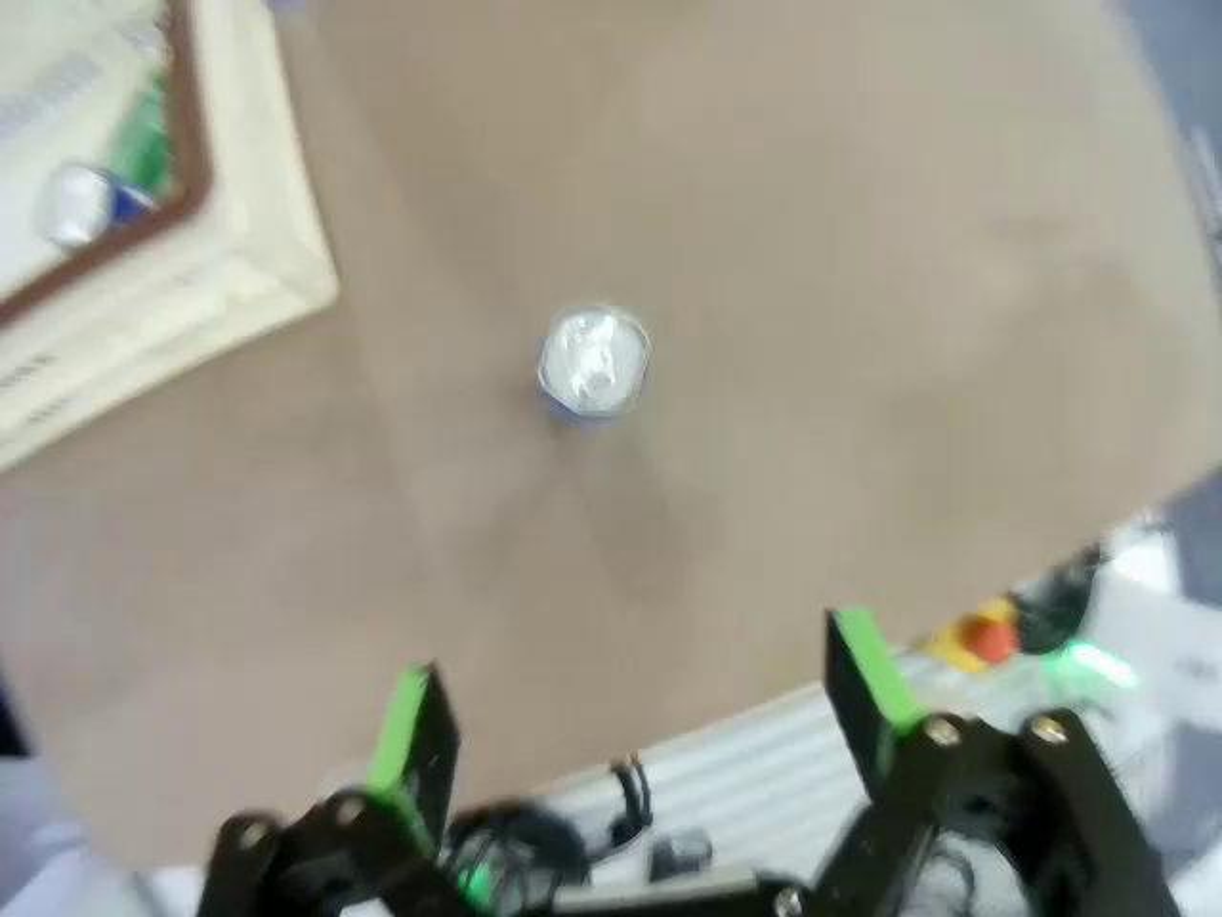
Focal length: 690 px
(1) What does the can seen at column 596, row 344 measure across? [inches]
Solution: ~1.9 in
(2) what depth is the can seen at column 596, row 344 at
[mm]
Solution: ~316 mm
